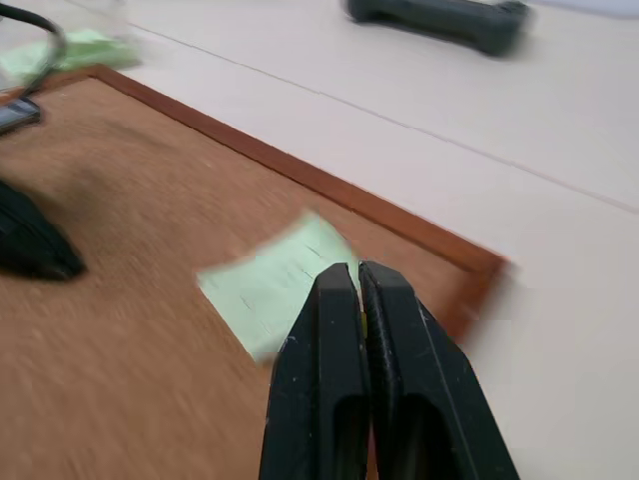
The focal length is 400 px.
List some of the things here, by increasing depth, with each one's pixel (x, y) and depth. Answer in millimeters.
- brown cork board: [124, 370], 156 mm
- green sticky note: [261, 297], 180 mm
- green paper: [86, 47], 362 mm

